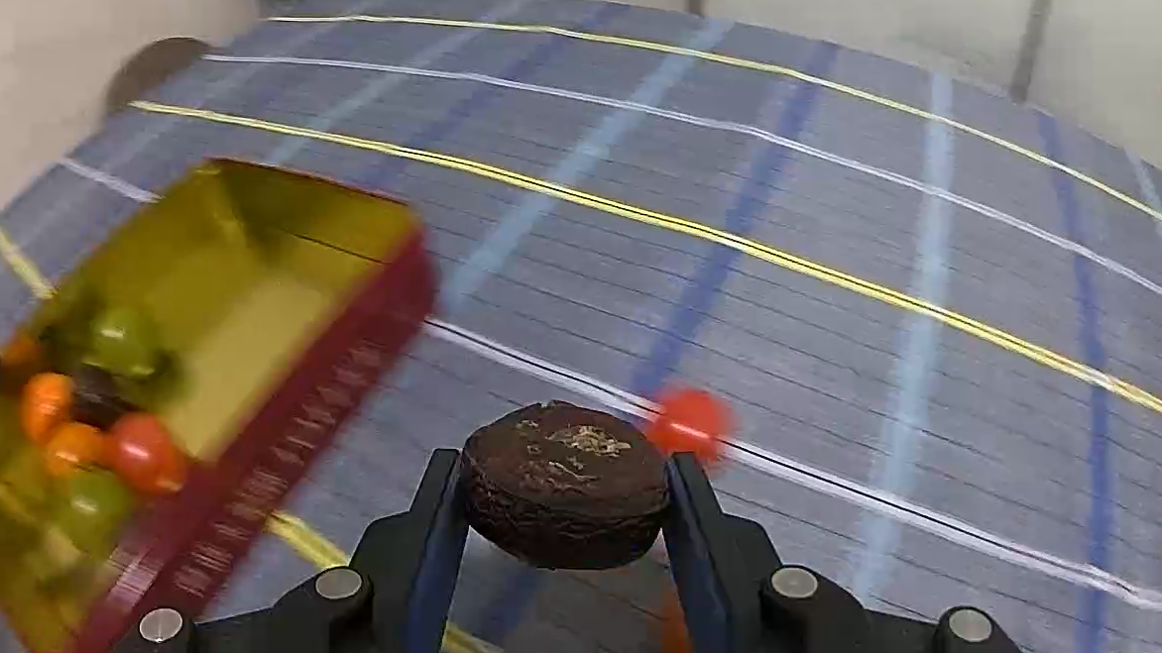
Operator: Is it correct to say that the dark wrinkled fruit at (564, 487) sits farther from the camera than the small red tomato at (691, 419)?
Robot: no
Operator: With pixel x growing to the right, is the x of the small red tomato at (691, 419) minus the x of the small orange at (73, 446) positive or negative?
Robot: positive
Operator: If the dark wrinkled fruit at (564, 487) rolls and bumps the small orange at (73, 446), does the small orange at (73, 446) get pushed right or left as the camera sees it?
Robot: left
